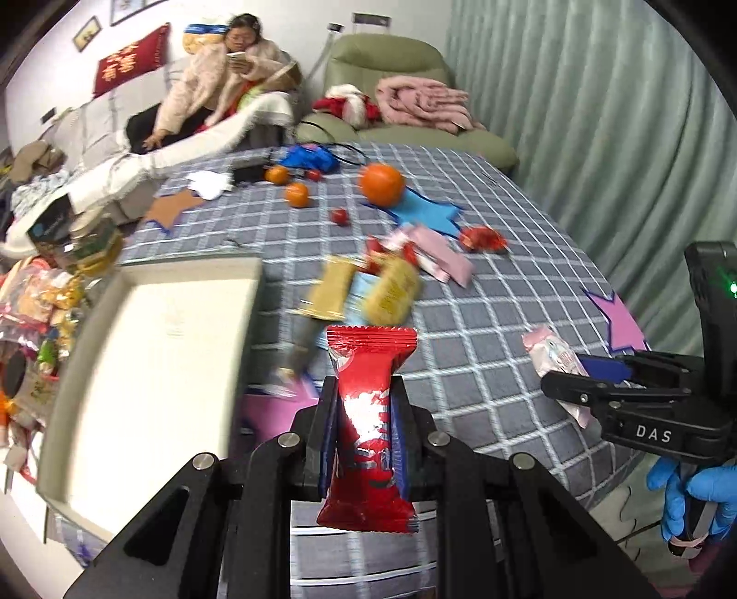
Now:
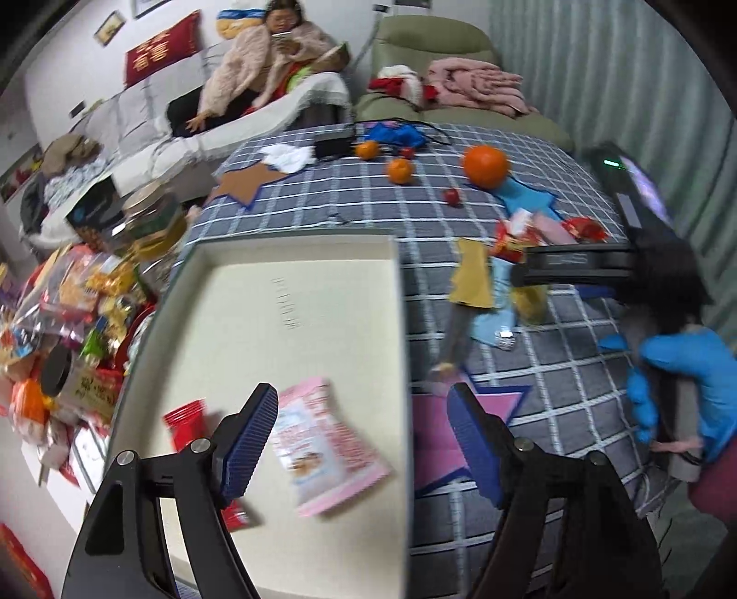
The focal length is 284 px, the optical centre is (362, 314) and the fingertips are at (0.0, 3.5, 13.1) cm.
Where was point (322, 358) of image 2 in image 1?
[189, 366]
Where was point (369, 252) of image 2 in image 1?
[237, 273]
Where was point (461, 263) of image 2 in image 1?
[323, 279]
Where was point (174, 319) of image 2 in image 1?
[97, 335]
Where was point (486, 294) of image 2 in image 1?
[338, 307]
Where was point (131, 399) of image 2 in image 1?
[58, 411]
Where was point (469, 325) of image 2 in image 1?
[318, 335]
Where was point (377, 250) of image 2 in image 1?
[243, 271]
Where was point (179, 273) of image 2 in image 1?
[103, 292]
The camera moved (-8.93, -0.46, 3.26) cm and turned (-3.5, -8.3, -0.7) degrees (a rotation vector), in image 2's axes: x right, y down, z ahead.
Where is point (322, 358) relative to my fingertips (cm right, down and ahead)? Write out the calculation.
In image 1: (189, 366)
Lens distortion: too large to triangulate
Estimated depth ≈ 20.5 cm
Right of the camera = (x − centre x) × depth / focal length = (322 − 362) × 20.5 / 284 = -2.9 cm
Down from the camera = (y − centre y) × depth / focal length = (358 − 314) × 20.5 / 284 = 3.2 cm
Offset = (right, down, depth) − fingertips = (-2.9, 3.2, 20.5) − (0.0, 3.5, 13.1) = (-2.9, -0.3, 7.4) cm
Is that point where the fingertips would close? no
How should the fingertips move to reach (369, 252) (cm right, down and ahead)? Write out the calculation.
In image 1: (237, 273)
Lens distortion: too large to triangulate
Estimated depth ≈ 26.2 cm
Right of the camera = (x − centre x) × depth / focal length = (369 − 362) × 26.2 / 284 = 0.6 cm
Down from the camera = (y − centre y) × depth / focal length = (252 − 314) × 26.2 / 284 = -5.7 cm
Offset = (right, down, depth) − fingertips = (0.6, -5.7, 26.2) − (0.0, 3.5, 13.1) = (0.6, -9.2, 13.1) cm
Is that point where the fingertips would close? no
